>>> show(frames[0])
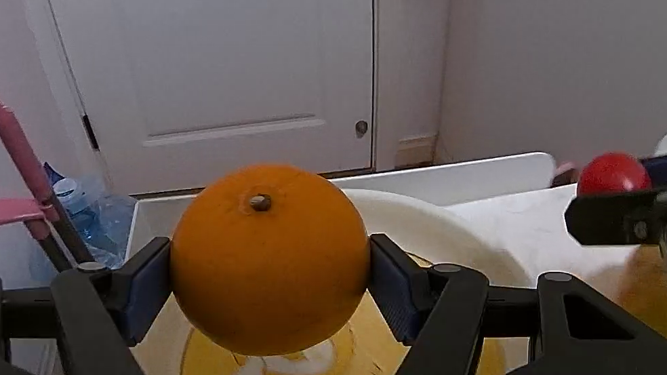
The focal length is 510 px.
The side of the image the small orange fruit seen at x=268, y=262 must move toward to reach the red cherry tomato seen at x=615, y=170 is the right.
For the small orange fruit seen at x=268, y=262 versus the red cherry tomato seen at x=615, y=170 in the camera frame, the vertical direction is down.
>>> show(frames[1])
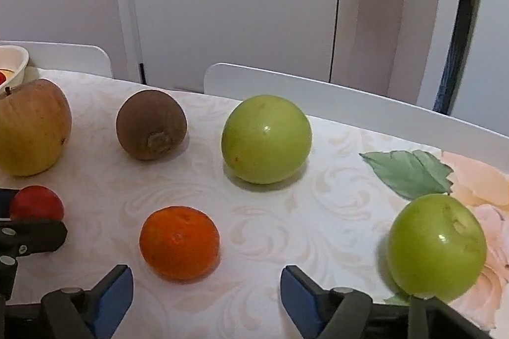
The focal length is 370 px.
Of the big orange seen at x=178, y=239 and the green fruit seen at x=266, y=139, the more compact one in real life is the big orange.
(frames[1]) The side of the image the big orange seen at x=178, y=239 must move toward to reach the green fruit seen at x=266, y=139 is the right.
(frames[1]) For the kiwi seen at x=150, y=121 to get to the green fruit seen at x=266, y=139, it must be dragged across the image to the right.
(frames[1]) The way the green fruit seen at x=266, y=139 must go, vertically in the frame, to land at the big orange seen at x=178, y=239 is down.
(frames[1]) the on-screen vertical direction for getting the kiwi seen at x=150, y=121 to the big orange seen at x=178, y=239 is down
